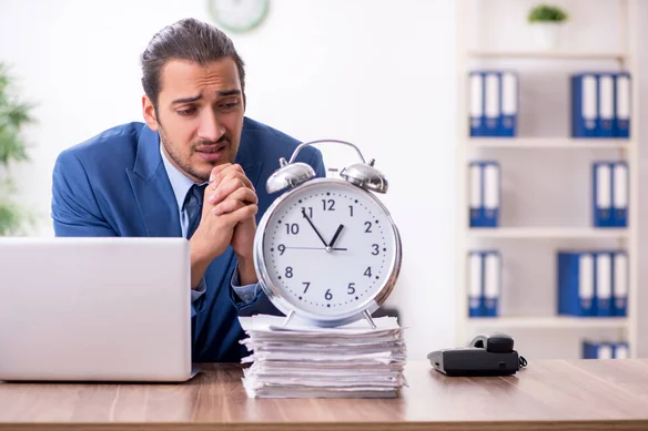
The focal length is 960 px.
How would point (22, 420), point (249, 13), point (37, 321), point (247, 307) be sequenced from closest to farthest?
point (22, 420), point (37, 321), point (247, 307), point (249, 13)

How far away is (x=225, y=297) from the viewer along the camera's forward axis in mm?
2203

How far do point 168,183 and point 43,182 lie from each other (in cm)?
266

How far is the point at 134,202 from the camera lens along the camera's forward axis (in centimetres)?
222

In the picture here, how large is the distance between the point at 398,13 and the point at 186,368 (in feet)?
11.5

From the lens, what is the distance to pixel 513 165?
4.75 m

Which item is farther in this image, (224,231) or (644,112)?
(644,112)

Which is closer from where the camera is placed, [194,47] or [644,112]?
[194,47]

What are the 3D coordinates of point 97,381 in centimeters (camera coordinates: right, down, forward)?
(-37, 27, 155)

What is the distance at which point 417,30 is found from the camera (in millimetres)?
4762

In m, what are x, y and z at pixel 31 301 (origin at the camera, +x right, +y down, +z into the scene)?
(-0.47, 0.14, 1.53)

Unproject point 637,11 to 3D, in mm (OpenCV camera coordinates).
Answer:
(1550, -1010, 4735)

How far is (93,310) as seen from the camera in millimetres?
1530

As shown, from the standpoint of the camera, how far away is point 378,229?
1549 millimetres

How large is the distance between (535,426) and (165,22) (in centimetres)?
376

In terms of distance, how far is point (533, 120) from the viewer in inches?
188

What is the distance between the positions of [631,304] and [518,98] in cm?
113

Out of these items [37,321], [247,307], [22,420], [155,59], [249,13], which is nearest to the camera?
[22,420]

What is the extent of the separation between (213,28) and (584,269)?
2.71 m

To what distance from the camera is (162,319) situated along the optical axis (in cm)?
153

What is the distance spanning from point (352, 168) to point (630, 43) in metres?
3.39

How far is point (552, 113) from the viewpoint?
4.78 meters

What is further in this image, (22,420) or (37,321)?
(37,321)
